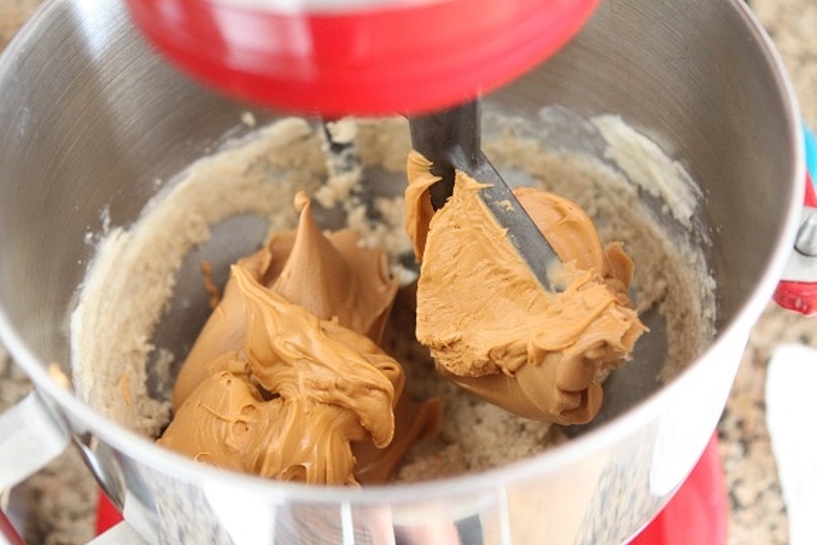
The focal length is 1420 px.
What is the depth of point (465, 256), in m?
0.42
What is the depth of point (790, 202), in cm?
36.1
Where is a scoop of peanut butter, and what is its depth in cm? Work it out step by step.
Location: (299, 367)
Opposite edges: (279, 478), (307, 199)
Apparent size = sqrt((307 - 279)^2 + (478 - 199)^2) = 280 px
Real size ≈ 8.5 cm
Distance = focal length * real size / apparent size = 1420 * 8.5 / 280 = 43.1 cm
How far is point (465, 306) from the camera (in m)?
0.42
